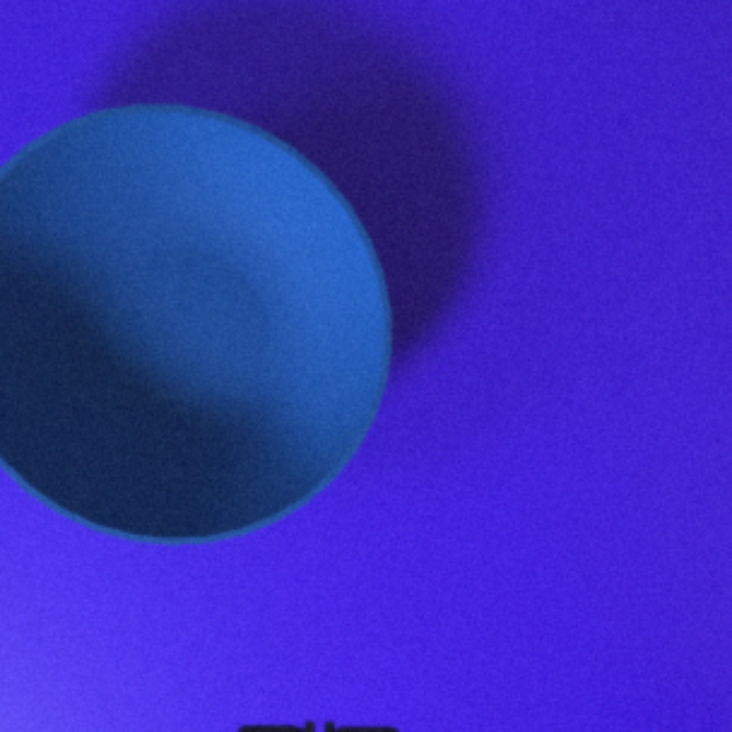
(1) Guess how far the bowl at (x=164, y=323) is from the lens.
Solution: approx. 15.3 in
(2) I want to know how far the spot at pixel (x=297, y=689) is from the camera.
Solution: approx. 16.0 in
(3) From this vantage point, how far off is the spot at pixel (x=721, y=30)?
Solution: approx. 16.0 in
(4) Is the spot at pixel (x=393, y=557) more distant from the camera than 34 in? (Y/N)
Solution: N
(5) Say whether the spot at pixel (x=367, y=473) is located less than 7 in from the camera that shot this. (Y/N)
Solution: N
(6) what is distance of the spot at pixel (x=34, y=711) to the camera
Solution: approx. 15.6 in
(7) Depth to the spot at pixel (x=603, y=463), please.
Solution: approx. 16.3 in
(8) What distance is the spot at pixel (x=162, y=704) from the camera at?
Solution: approx. 15.8 in
